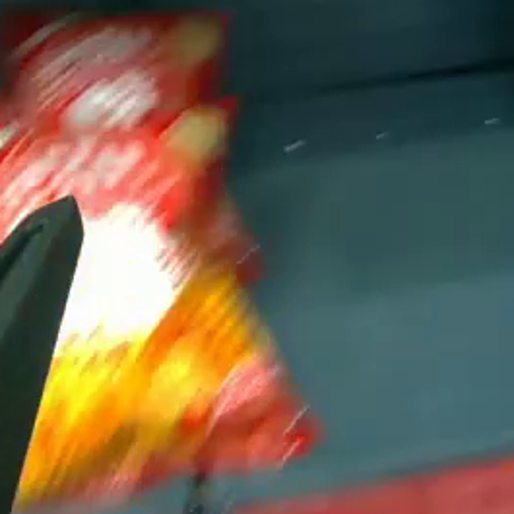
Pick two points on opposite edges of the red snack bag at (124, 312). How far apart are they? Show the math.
Actual size: about 14.7 cm
Endpoints: (79, 136), (166, 474)
Apparent size = sqrt((166 - 79)^2 + (474 - 136)^2) = 349 px
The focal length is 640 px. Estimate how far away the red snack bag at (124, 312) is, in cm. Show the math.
Depth = focal length * actual size / apparent size = 640 * 14.7 / 349 = 27.0 cm
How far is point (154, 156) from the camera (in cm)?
28.2
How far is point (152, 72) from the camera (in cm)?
35.2
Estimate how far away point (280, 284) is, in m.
0.370
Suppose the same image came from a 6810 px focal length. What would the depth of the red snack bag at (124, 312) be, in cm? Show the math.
Depth = focal length * actual size / apparent size = 6810 * 14.7 / 349 = 286.8 cm
